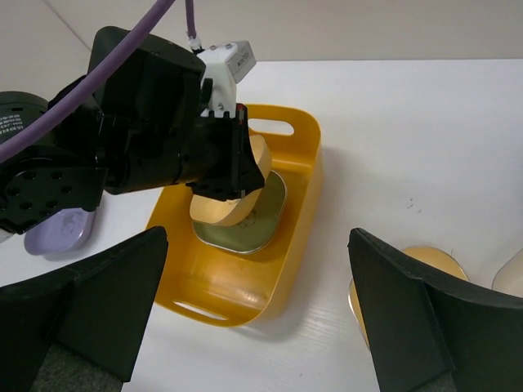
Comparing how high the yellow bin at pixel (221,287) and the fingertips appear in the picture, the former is lower.
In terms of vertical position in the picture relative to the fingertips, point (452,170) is further up.
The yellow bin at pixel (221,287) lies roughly 378 mm from the fingertips.
